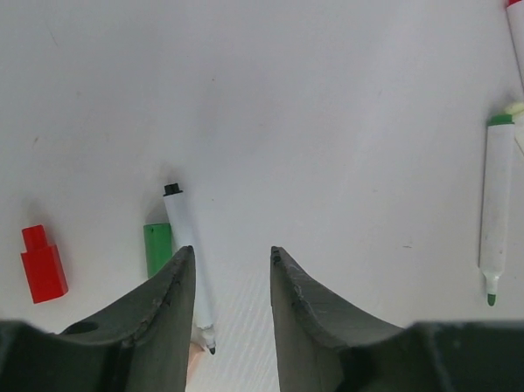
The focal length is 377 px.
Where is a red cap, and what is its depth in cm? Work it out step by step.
Location: (42, 267)
Edges: (31, 226), (52, 299)
Size in the image = √((52 - 31)² + (299 - 226)²) = 76 px
Actual size ≈ 3.4 cm
Depth = focal length · actual size / size in the image = 377 · 3.4 / 76 = 16.9 cm
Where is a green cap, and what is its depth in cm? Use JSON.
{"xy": [157, 247], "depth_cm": 17.7}
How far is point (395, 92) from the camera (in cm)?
21.0
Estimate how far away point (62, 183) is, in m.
0.176
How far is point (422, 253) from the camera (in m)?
0.214
